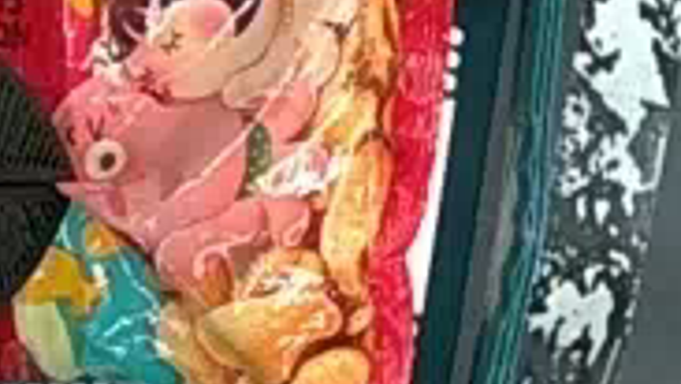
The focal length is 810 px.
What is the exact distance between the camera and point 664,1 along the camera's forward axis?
6.263 feet

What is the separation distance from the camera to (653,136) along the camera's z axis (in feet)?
6.378

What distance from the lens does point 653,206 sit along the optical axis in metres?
1.978

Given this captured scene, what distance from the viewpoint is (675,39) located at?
76.97 inches

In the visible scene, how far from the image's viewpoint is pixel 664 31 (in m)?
1.923

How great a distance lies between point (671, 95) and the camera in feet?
6.480

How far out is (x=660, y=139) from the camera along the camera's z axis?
1967 millimetres
